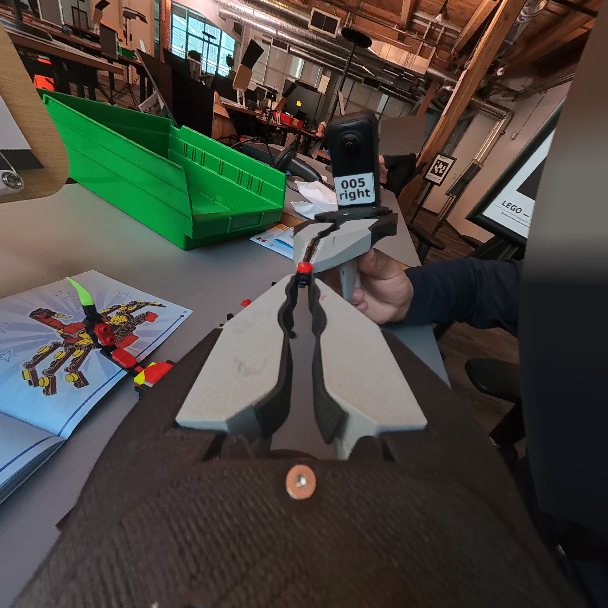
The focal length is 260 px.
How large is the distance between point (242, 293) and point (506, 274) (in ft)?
1.172

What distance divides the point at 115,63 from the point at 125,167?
5620mm

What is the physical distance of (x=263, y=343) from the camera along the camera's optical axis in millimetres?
88

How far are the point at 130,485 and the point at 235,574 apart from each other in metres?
0.029

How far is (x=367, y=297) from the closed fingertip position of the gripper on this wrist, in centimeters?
14.5

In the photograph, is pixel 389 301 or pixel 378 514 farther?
pixel 389 301

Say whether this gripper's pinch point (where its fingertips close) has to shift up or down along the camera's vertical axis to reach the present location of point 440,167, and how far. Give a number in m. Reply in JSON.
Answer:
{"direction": "up", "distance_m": 1.572}

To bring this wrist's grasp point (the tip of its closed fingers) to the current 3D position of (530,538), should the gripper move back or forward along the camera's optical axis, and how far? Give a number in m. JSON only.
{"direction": "back", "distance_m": 0.106}

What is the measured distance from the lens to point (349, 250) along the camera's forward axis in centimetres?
16.8

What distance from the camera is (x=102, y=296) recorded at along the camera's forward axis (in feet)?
0.740

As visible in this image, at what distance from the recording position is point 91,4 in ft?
14.920

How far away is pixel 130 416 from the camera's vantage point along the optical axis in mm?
65

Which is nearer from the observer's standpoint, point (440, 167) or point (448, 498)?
point (448, 498)

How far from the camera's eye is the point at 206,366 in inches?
3.13

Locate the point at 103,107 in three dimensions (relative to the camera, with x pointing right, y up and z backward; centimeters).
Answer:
(-31.6, 30.9, -40.2)

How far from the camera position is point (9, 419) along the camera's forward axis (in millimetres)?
138

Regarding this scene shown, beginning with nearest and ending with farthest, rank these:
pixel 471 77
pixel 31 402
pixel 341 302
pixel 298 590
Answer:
pixel 298 590
pixel 341 302
pixel 31 402
pixel 471 77

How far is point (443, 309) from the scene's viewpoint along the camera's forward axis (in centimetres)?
34.8

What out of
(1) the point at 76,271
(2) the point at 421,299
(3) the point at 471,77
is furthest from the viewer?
(3) the point at 471,77

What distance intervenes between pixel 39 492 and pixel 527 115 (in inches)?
274.56

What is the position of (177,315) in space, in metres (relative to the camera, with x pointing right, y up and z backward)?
(-0.121, -0.011, -0.242)

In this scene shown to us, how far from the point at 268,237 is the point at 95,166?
10.00 inches

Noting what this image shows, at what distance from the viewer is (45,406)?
145 mm

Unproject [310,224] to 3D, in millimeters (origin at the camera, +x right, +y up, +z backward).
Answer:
(6, 74, -237)

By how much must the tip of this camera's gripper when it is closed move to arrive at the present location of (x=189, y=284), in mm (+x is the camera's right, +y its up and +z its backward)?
(-128, 7, -133)

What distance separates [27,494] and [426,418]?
0.183m

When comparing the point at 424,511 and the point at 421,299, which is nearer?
the point at 424,511
